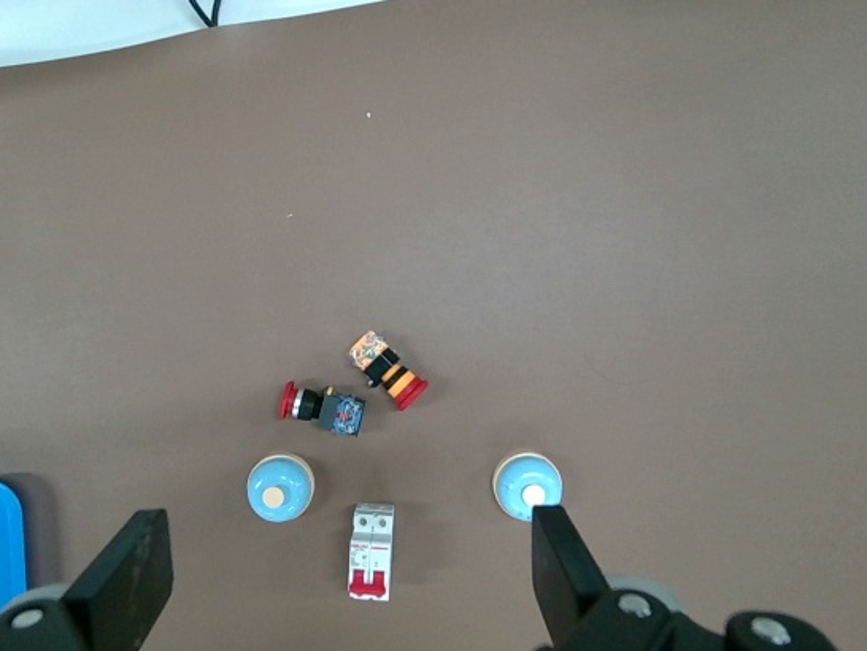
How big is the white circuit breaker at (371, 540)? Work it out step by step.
Physical size ≈ 8.2 cm
Opposite edges: (368, 598), (373, 503)
Size in pixels = √((373 - 368)² + (598 - 503)²) = 95 px
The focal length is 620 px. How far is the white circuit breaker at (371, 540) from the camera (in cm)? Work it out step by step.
Distance = focal length · physical size / size in pixels = 620 · 8.2 / 95 = 53.5 cm
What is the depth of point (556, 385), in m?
0.594
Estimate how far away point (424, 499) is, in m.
0.595
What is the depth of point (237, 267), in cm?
61.4
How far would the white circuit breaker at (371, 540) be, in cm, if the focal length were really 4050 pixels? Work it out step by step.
Distance = focal length · physical size / size in pixels = 4050 · 8.2 / 95 = 349.6 cm
